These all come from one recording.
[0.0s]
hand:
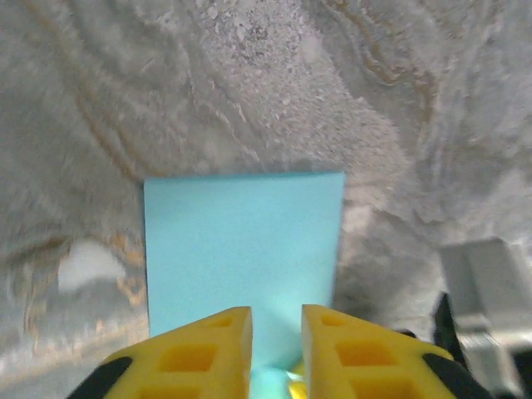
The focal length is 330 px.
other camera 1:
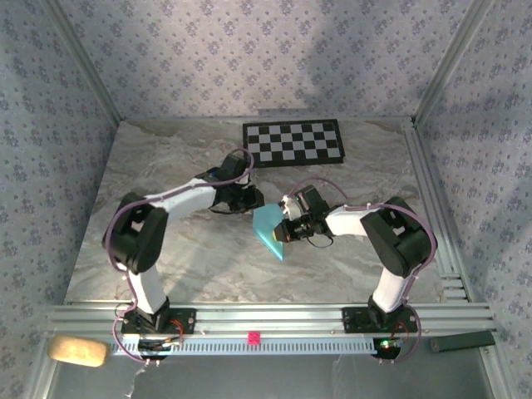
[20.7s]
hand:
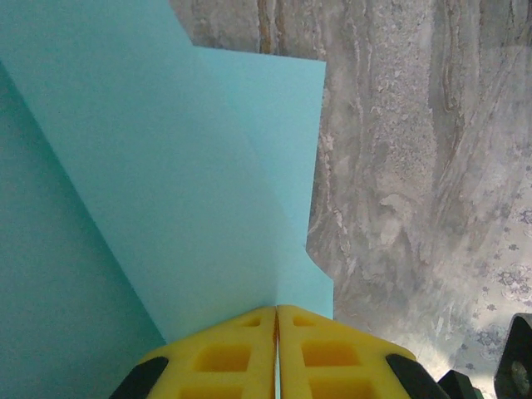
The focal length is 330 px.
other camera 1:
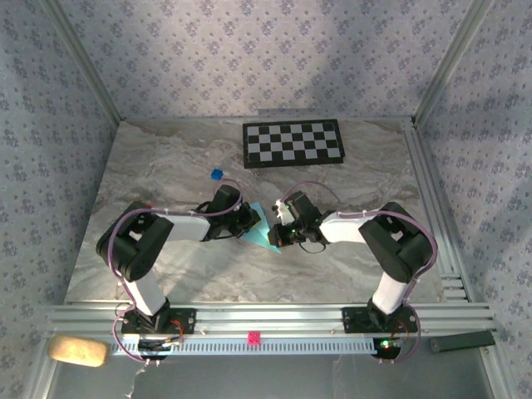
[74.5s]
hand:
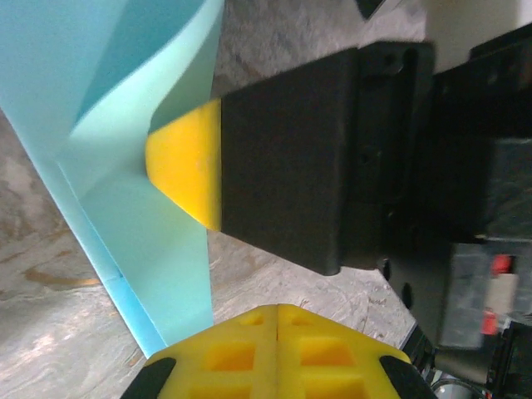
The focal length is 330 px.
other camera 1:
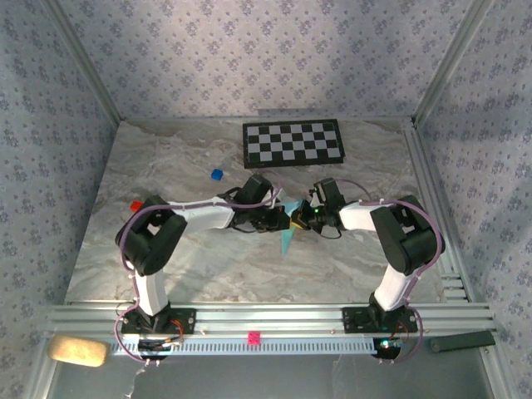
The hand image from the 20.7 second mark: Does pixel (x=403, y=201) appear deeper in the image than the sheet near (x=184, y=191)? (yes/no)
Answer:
yes
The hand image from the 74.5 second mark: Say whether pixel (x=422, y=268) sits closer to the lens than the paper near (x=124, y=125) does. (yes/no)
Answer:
yes
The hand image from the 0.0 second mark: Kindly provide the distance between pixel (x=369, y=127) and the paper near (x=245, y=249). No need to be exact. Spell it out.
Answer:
ninety-three millimetres
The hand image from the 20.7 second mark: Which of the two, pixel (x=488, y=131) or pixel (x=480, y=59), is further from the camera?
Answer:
pixel (x=488, y=131)
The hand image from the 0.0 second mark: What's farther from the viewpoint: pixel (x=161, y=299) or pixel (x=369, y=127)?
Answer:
pixel (x=369, y=127)
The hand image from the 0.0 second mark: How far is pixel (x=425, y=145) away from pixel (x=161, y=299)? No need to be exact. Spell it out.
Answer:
one hundred seventy-eight millimetres
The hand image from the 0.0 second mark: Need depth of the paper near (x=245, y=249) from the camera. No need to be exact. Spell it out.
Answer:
one hundred forty-nine millimetres
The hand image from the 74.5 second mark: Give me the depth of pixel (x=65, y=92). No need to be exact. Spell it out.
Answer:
ninety-two millimetres
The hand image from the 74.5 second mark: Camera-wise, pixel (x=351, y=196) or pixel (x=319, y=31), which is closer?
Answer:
pixel (x=351, y=196)
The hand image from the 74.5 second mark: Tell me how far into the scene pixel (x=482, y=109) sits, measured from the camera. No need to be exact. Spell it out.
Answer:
sixty-eight millimetres
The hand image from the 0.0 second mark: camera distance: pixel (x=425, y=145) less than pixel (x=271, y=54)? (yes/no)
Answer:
no
